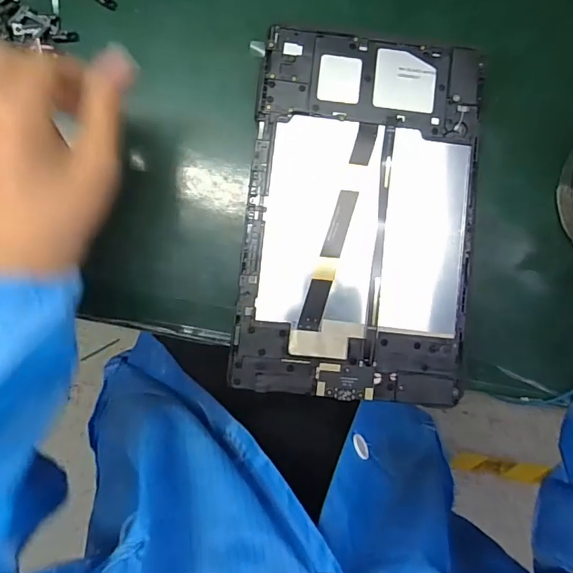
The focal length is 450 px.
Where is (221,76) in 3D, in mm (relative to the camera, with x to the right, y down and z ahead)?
(-48, -158, 325)

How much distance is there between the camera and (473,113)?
0.283 metres

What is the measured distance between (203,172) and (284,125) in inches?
2.75

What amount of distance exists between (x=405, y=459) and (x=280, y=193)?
0.281 metres

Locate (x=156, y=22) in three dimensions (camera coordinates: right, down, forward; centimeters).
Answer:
(-9.4, -19.4, 31.7)

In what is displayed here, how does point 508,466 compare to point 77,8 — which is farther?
point 508,466

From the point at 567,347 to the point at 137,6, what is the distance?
0.406m

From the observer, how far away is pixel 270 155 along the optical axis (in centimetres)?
29.3

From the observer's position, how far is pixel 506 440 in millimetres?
1025

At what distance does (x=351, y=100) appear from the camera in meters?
0.289

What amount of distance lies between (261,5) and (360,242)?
0.627 feet

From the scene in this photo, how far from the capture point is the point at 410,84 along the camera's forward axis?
28.7 centimetres

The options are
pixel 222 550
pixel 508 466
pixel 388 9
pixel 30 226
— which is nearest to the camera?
pixel 30 226

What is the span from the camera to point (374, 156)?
292mm

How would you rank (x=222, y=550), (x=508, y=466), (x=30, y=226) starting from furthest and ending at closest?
(x=508, y=466), (x=222, y=550), (x=30, y=226)

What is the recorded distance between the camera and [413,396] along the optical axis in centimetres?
29.7

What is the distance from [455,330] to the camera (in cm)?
29.7

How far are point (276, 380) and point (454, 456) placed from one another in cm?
92.9

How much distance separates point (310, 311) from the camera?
0.984 ft

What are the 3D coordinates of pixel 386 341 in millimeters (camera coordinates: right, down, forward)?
(67, 34, 297)

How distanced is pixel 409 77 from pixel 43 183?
22.9cm

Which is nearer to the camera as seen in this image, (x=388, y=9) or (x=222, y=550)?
(x=222, y=550)

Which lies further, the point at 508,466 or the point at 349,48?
the point at 508,466
